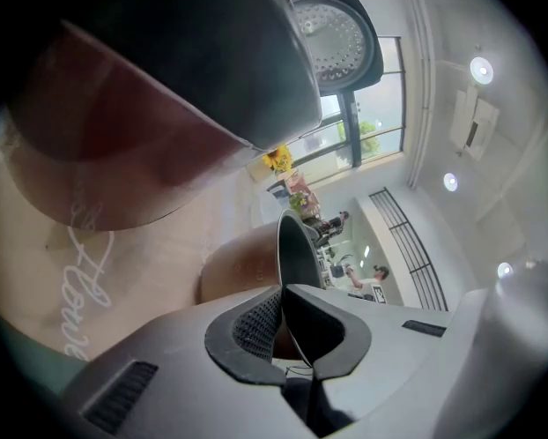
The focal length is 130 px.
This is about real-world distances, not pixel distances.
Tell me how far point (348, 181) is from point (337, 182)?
0.374 metres

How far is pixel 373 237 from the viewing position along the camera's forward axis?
152.99 inches

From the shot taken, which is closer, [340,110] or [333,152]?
[340,110]

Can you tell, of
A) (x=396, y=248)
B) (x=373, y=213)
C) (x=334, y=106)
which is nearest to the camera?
(x=334, y=106)

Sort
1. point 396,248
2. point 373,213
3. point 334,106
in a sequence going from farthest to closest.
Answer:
point 373,213
point 396,248
point 334,106

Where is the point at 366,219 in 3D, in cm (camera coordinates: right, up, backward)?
(321.9, 2.0, -411.3)

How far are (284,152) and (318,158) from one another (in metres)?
3.737

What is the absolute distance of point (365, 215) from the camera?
4.114m

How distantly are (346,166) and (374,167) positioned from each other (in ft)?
3.059

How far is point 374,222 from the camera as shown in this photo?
3.794m

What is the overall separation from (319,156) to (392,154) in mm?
2647

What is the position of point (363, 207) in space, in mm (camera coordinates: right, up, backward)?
(3179, 433, -4207)

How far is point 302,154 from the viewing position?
11.425 ft

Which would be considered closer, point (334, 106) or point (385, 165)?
point (334, 106)

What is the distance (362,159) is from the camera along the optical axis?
360.1 centimetres

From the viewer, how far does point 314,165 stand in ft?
12.366

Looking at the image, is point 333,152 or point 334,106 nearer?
point 334,106

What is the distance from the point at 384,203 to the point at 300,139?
144.83 inches

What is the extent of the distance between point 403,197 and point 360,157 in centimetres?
229.4

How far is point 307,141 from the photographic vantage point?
316.8cm

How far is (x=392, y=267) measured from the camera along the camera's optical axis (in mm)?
2923

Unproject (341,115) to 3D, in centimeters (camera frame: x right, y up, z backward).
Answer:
(161.1, 256.9, -255.6)

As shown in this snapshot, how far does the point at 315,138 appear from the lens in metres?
3.112
